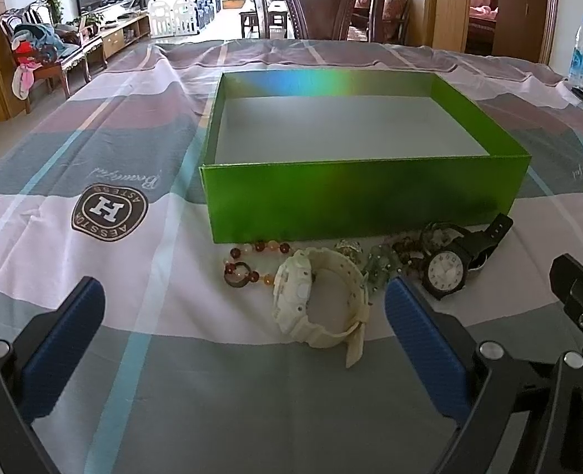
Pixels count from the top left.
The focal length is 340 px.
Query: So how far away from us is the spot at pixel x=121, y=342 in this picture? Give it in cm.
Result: ~19.9 centimeters
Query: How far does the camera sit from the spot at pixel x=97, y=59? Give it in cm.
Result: ~297.6 centimeters
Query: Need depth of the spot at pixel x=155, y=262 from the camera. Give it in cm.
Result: ~25.0 centimeters
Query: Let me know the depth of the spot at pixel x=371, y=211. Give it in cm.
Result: ~25.8 centimeters
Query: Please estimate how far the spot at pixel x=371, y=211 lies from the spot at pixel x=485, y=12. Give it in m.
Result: ~5.672 meters
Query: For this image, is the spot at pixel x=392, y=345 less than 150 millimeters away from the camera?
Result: nope
